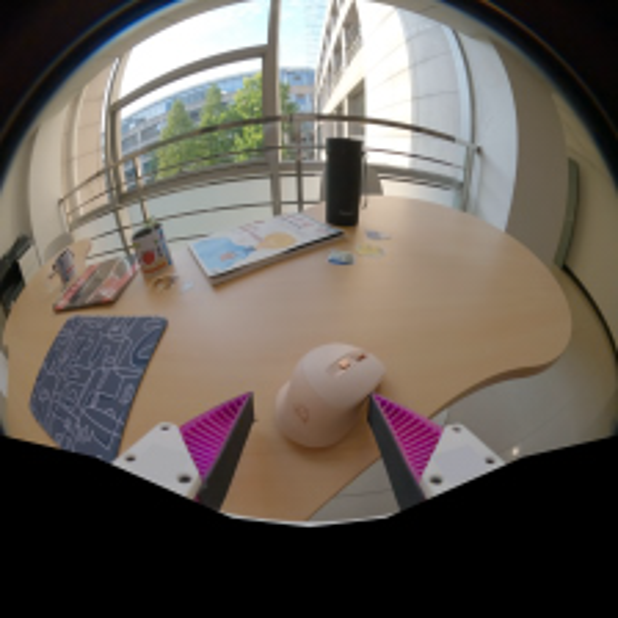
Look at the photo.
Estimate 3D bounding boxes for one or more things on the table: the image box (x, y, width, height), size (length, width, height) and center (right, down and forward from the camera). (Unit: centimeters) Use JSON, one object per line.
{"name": "beige computer mouse", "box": [276, 342, 107, 105], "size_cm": [8.8, 5.9, 5.2], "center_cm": [1.6, 7.2, 18.9]}

